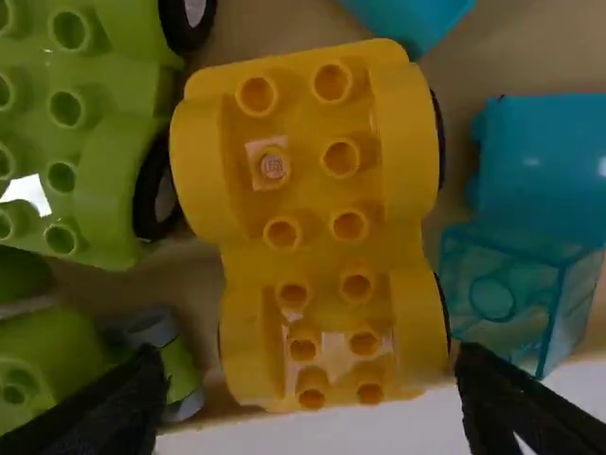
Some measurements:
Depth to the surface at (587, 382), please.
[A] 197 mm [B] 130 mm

B

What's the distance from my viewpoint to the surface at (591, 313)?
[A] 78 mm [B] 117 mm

B

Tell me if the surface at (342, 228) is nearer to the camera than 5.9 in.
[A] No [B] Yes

B

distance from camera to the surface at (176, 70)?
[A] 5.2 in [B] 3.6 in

B

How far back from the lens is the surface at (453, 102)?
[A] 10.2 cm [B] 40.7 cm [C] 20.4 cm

A

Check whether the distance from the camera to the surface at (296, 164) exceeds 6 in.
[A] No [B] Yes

A

